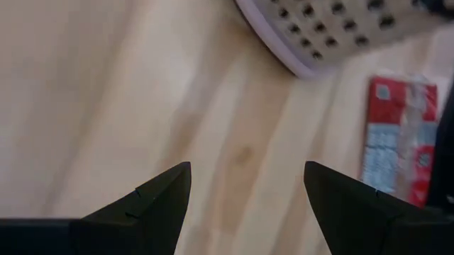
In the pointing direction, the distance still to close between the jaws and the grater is 8.2 centimetres.
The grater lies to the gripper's right.
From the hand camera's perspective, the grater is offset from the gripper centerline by 6.5 centimetres up.
